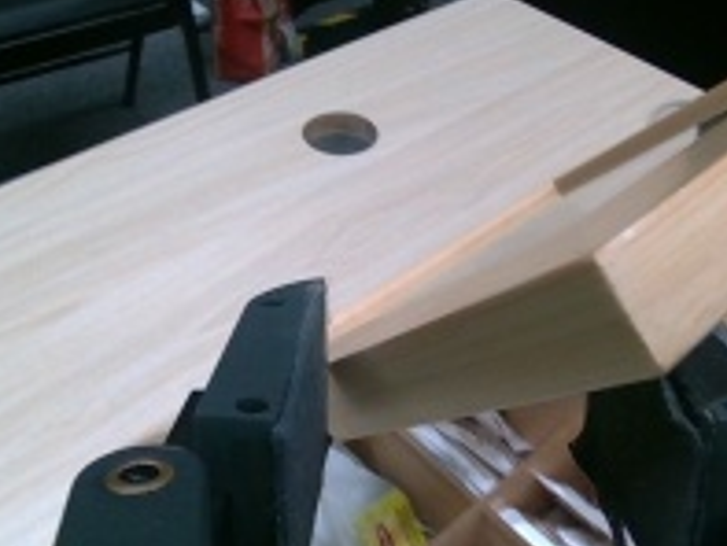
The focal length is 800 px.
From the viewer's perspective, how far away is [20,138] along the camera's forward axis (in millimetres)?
1549

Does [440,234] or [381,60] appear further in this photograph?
[381,60]

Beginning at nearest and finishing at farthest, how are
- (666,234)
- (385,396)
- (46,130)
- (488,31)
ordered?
(666,234) < (385,396) < (488,31) < (46,130)

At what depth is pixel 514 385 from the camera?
3.30 inches

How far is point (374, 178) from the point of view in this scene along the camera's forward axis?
50.1 cm

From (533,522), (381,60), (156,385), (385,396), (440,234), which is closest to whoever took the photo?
(385,396)

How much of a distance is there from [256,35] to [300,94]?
1.135 meters

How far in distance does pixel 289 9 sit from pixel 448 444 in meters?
1.540

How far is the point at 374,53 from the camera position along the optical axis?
2.006 feet

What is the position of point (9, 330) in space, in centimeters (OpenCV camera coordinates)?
(-17.4, 2.9, 40.0)

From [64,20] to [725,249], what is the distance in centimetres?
114.0

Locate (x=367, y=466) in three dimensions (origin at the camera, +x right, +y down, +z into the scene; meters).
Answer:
(0.002, 0.071, 0.291)

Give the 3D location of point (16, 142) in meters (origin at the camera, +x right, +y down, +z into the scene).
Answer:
(-0.650, -0.245, 1.542)

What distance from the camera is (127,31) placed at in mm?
1140

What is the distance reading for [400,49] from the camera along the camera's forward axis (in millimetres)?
616

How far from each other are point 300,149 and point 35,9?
2.356 feet

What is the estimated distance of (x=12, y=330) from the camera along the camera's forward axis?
40.0 centimetres

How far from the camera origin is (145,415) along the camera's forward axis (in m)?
0.367

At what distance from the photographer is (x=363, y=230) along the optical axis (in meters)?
0.466

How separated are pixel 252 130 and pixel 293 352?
459 millimetres

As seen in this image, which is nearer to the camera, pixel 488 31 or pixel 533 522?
pixel 533 522

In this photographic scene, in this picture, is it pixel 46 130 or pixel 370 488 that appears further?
pixel 46 130
